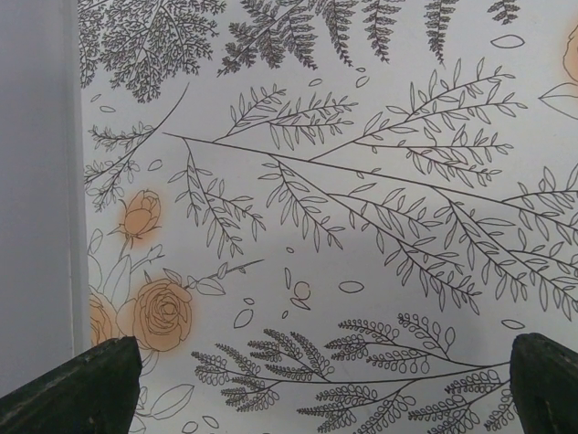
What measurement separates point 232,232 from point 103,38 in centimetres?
11.4

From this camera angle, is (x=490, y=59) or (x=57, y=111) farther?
(x=57, y=111)

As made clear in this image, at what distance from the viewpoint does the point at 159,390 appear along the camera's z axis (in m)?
0.145

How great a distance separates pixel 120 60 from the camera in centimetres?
17.7

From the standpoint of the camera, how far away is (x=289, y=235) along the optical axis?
0.135 m

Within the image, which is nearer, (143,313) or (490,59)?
(490,59)

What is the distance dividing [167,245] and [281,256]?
47 mm

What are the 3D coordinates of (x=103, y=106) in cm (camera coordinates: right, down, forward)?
(-8.0, -4.8, 17.7)

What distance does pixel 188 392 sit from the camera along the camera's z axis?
14.1 centimetres

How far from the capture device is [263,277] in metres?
0.136

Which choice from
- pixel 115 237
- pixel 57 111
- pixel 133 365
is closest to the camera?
pixel 133 365

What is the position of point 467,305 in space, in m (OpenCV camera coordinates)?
(0.052, 0.026, 0.111)

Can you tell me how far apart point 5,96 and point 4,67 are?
0.015 meters

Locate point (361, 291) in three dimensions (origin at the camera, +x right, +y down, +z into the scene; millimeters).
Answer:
(23, 23, 123)

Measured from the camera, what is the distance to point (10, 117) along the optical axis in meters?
0.193

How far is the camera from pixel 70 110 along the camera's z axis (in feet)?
0.701

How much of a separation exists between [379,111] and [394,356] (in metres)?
0.078

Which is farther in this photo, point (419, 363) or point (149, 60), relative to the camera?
point (149, 60)

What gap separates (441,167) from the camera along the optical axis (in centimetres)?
11.9

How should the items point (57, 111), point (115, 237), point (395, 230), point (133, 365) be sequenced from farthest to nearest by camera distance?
point (57, 111)
point (115, 237)
point (395, 230)
point (133, 365)

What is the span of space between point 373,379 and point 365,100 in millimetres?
89

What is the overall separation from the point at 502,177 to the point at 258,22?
0.347 feet

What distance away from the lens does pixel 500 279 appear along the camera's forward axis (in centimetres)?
10.8
